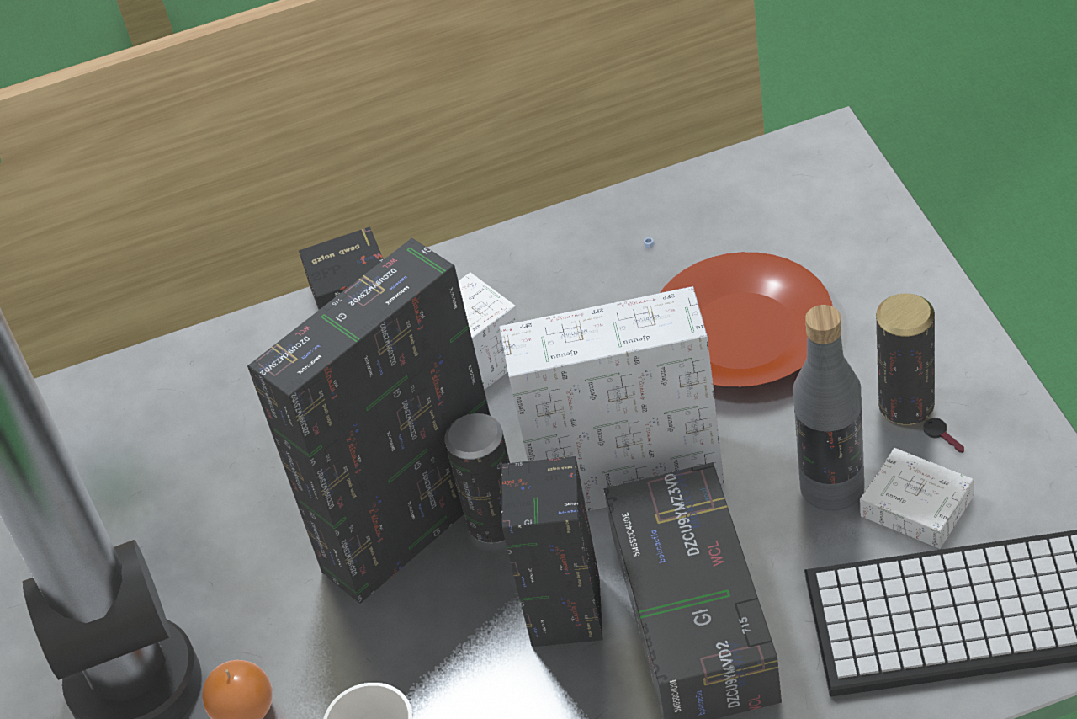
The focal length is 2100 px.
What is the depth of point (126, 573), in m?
1.79
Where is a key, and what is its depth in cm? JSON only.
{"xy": [941, 431], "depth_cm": 198.5}
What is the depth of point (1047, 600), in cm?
182.7
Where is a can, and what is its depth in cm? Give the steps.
Position in the image: (905, 358)
Endpoints: (878, 359), (934, 359)
Size in the image = 934 - 878 = 56 px
Physical size: about 5.1 cm
Distance = focal length * physical size / size in the image = 2100 * 5.1 / 56 = 191.2 cm
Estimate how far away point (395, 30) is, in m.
2.44
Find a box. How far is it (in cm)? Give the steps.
Position in the image: (374, 415)
Endpoints: (280, 458), (482, 385)
Size in the image = sqrt((482 - 280)^2 + (458 - 385)^2) = 215 px
Physical size: about 20.2 cm
Distance = focal length * physical size / size in the image = 2100 * 20.2 / 215 = 197.3 cm
